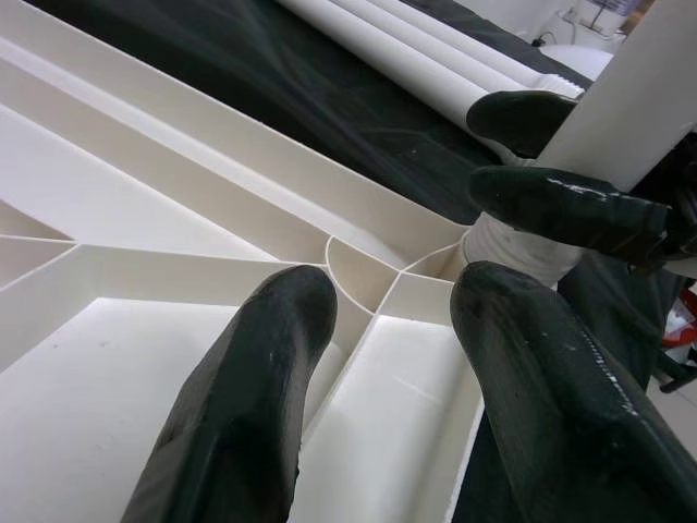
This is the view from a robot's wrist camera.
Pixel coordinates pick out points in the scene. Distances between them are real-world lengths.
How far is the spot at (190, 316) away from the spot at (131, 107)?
164 millimetres.

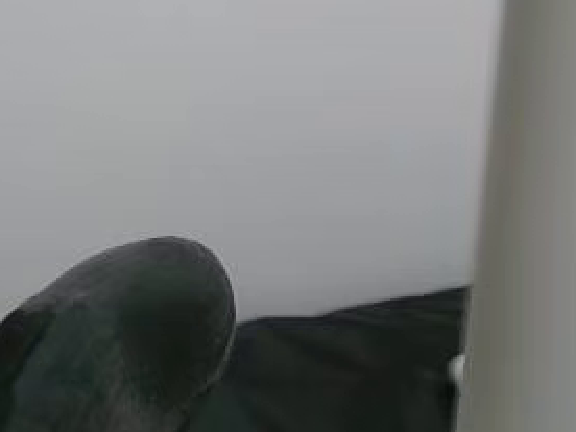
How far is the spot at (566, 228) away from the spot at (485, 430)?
25 millimetres.

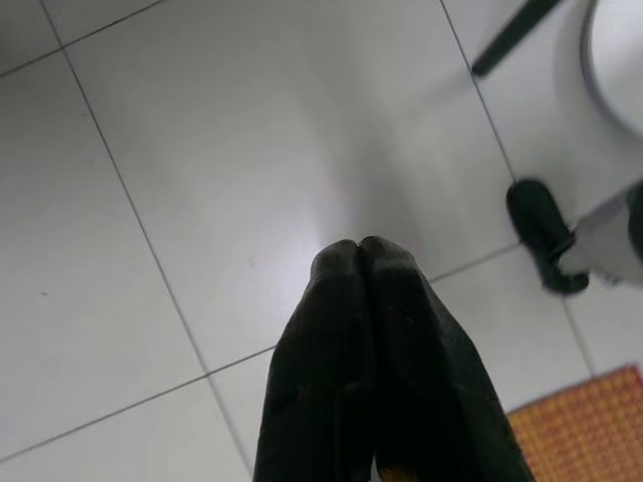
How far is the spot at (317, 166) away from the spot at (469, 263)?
282 millimetres.

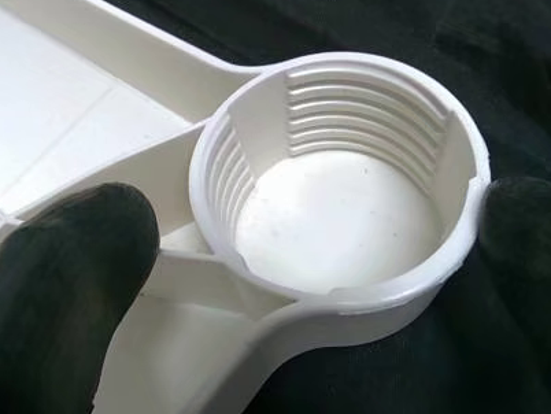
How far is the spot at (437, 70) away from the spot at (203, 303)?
90 millimetres.

